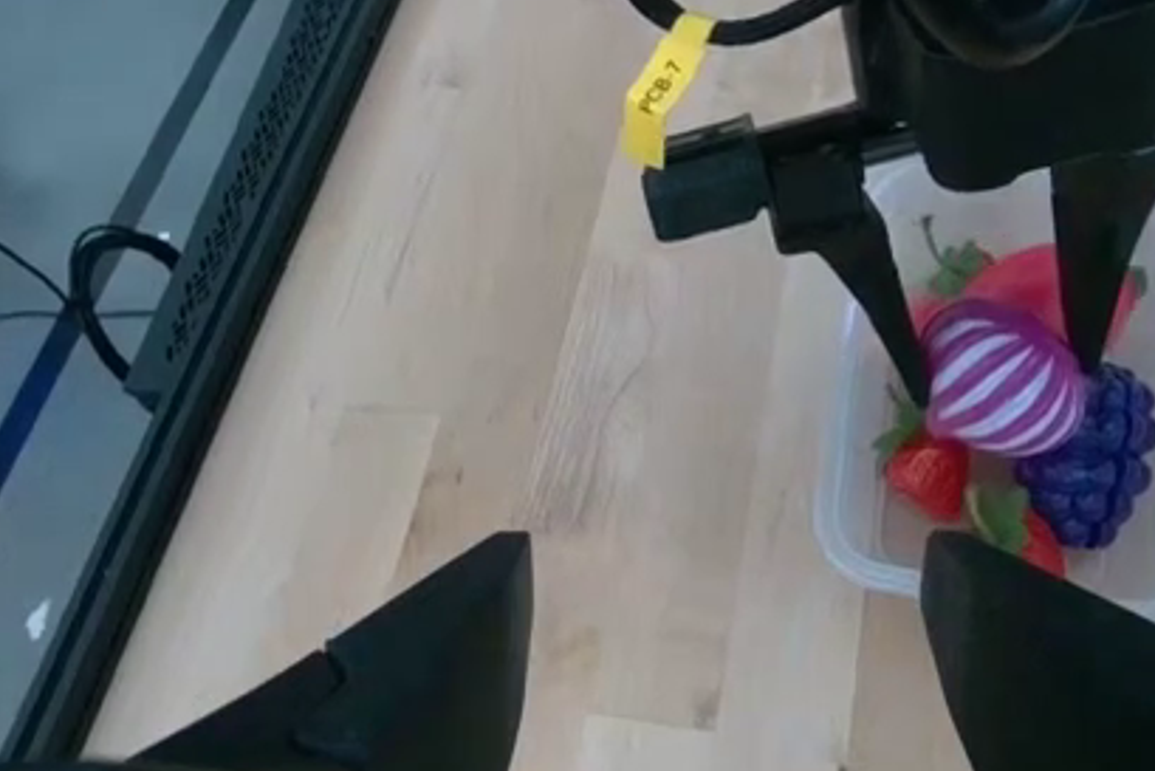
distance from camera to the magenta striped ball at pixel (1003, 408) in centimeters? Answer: about 27.0 centimetres
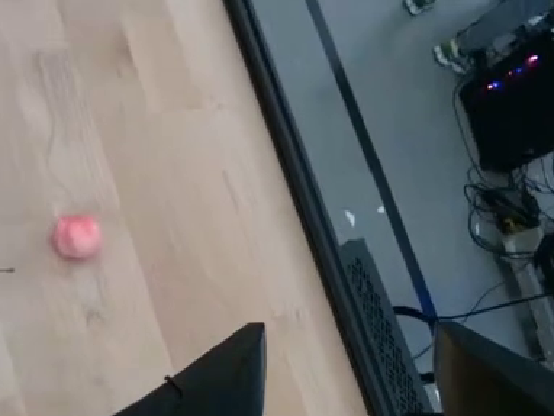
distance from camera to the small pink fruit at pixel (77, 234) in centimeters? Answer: about 30.3 centimetres
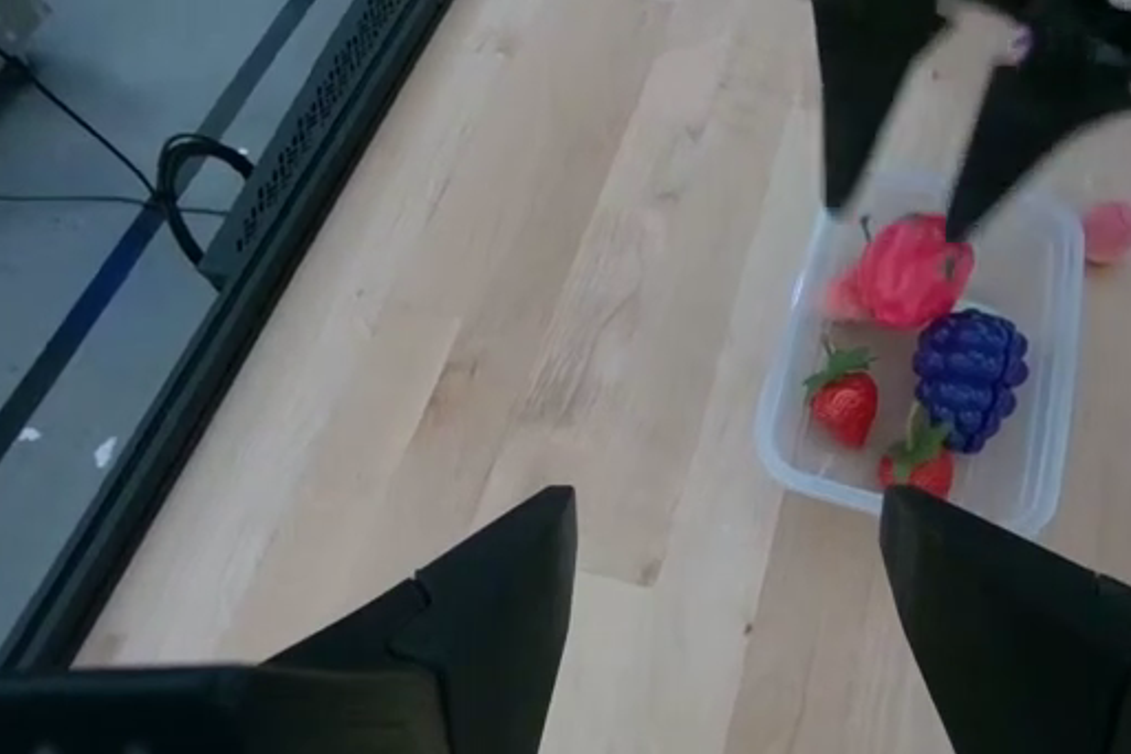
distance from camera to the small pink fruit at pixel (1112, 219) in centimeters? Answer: about 36.1 centimetres
